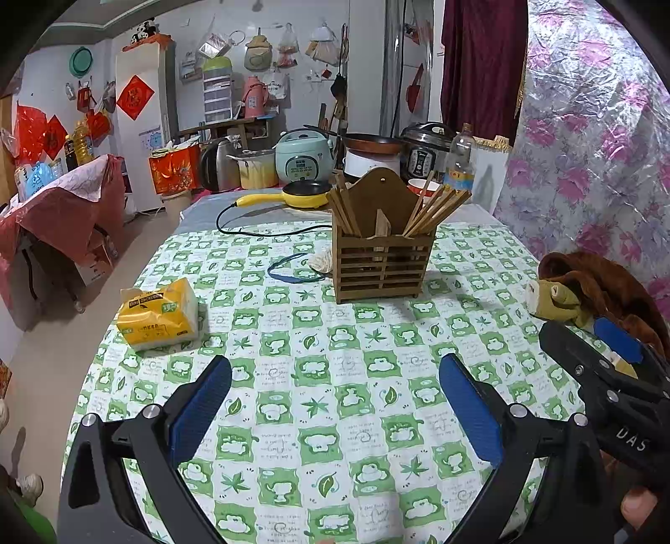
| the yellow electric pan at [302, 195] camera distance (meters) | 0.68 |
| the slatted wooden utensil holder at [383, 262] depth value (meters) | 0.37 |
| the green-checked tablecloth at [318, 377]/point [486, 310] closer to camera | green-checked tablecloth at [318, 377] |
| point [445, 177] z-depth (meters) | 0.80 |
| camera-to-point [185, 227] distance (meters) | 0.62 |
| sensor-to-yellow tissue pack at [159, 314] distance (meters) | 0.29 |
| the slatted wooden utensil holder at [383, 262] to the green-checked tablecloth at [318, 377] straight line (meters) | 0.19 |
